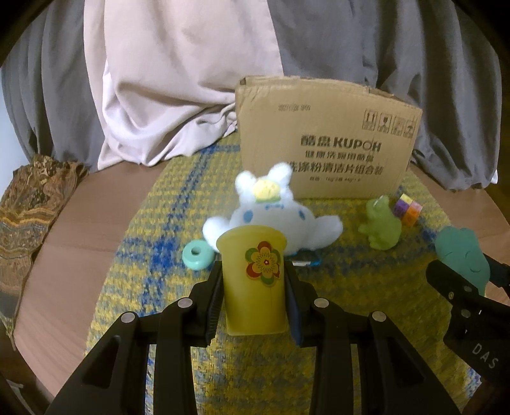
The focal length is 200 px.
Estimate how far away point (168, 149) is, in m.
0.381
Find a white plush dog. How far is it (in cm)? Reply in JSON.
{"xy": [266, 199], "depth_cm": 18.3}
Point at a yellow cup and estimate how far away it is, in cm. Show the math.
Location: (252, 251)
Edge pixels: (223, 281), (283, 279)
Apparent size = sqrt((283 - 223)**2 + (281 - 279)**2) = 60 px
Physical size ~ 3.1 cm
Depth = focal length * physical size / apparent size = 200 * 3.1 / 60 = 10.3 cm
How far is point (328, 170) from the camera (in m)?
0.225
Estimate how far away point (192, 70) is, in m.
0.325
